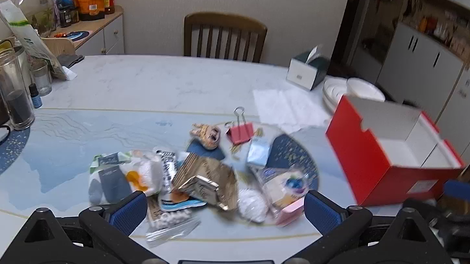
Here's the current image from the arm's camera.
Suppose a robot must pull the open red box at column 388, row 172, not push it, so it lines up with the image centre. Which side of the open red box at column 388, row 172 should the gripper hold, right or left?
left
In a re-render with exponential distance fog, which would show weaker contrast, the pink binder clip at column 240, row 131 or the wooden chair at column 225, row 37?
the wooden chair
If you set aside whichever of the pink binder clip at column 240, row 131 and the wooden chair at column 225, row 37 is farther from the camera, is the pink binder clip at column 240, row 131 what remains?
yes
